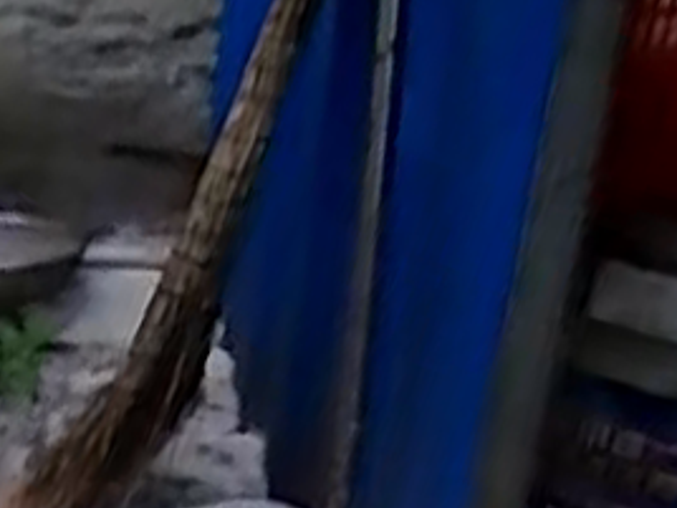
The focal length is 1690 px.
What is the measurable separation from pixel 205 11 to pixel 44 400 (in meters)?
0.564

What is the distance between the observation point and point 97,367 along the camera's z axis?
5.918 ft

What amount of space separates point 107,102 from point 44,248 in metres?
0.208

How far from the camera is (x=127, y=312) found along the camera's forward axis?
6.415 ft

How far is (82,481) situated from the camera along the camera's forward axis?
1476 mm

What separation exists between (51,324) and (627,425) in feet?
2.804

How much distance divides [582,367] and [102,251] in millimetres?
962

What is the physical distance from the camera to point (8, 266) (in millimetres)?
2009

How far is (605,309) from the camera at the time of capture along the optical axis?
1.139 meters

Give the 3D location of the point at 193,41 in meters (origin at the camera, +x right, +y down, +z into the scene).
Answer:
(-0.179, -0.261, 2.095)

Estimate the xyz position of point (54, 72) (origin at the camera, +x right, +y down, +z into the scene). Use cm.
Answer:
(-34.6, -22.3, 205.5)

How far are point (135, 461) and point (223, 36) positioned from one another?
821 mm

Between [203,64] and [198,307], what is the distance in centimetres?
74.9

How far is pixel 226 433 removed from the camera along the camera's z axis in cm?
165.7

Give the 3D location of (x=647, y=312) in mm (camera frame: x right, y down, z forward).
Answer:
(199, 39, 1136)

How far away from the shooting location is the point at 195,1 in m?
2.088

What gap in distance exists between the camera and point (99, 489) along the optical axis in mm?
1465

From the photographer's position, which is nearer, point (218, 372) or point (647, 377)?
point (647, 377)

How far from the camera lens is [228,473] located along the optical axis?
5.236ft
